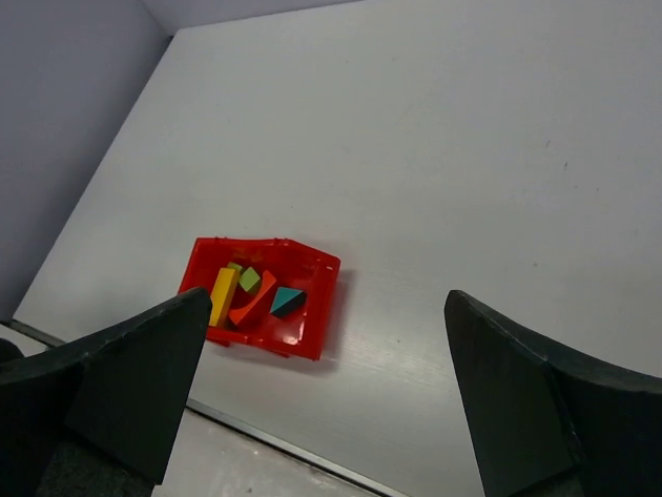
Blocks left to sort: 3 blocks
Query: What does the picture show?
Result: A gripper's view of a red bin with colorful blocks inside it on a pale surface.
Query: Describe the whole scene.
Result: A red bin holding a few colorful blocks sits on a plain, pale surface. Two dark gripper fingers reach in from the bottom left and bottom right. A grey wall-like surface is visible at the upper left.
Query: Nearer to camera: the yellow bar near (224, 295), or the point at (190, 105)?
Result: The yellow bar near (224, 295).
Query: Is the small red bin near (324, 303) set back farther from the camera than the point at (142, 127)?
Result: No.
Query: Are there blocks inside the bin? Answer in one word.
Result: Yes
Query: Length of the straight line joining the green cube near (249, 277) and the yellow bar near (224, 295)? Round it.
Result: 4 cm.
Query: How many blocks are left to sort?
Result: 3 blocks
